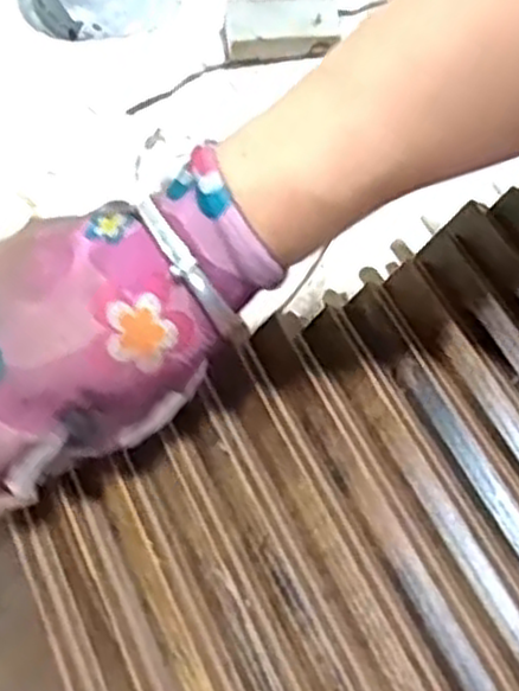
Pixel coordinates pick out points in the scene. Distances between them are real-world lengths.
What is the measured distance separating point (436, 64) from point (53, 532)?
0.754 feet

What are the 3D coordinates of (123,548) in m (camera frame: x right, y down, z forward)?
(-0.053, 0.080, 0.354)

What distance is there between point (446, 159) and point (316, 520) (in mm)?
150

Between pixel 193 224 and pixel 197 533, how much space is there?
0.406 feet

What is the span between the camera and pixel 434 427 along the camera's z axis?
0.366m

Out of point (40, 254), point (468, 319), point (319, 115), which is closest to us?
point (319, 115)

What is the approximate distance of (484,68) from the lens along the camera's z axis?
27.5 cm

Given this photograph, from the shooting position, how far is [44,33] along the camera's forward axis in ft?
1.837

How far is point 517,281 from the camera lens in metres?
0.394

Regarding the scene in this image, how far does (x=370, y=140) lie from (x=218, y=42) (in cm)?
29.1

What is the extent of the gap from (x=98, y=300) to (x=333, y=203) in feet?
0.286

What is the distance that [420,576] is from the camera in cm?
33.2

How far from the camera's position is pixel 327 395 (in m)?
0.372

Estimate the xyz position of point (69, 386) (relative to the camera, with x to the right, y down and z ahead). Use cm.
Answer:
(-6.4, 1.4, 30.1)

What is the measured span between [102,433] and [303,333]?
0.105 metres

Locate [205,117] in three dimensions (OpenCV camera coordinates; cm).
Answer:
(-3.2, -13.7, 51.8)

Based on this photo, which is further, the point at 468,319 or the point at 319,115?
the point at 468,319

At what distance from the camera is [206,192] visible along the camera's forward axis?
304 millimetres

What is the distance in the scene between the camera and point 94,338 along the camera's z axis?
0.301 metres

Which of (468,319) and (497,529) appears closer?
(497,529)

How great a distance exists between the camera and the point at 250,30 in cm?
52.1

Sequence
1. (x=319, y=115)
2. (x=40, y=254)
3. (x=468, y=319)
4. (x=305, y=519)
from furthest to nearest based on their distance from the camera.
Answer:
(x=468, y=319) → (x=305, y=519) → (x=40, y=254) → (x=319, y=115)
